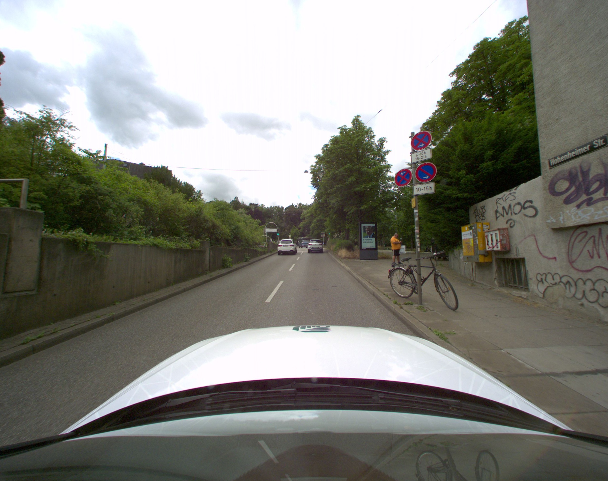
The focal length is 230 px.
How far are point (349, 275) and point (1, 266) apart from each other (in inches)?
356

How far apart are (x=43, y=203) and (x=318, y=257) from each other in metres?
17.1

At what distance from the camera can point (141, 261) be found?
593 centimetres

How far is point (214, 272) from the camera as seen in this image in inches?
400

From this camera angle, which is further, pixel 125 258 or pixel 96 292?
pixel 125 258

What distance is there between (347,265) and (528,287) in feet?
26.9

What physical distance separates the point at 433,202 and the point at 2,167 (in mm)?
11696

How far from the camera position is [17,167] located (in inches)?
181

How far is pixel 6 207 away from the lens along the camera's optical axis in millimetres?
3938

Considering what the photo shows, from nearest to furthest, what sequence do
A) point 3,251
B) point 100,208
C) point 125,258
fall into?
point 3,251 < point 125,258 < point 100,208

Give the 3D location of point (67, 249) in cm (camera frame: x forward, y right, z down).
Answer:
(416, -440, 18)

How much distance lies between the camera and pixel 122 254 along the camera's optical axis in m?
5.35

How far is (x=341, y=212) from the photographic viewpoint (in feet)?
83.9

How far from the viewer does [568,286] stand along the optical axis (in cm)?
379

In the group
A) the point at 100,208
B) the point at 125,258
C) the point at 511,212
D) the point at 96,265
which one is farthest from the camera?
the point at 100,208

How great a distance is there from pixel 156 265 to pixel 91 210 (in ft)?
7.53

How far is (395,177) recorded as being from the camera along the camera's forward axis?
17.4 feet

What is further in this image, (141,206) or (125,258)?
(141,206)

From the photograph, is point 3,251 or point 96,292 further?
point 96,292

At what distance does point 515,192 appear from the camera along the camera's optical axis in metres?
4.87

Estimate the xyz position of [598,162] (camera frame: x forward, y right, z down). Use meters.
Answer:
(3.34, 4.27, -1.11)

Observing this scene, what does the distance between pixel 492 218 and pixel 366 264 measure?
7.28 m

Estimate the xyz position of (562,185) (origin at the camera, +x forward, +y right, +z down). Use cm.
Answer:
(381, 427, -88)
